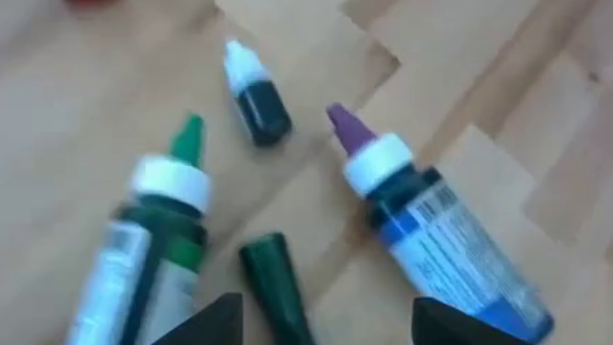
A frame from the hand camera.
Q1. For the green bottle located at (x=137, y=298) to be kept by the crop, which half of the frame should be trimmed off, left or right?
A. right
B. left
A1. A

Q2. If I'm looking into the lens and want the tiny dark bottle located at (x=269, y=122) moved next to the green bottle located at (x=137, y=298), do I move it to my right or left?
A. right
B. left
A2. A

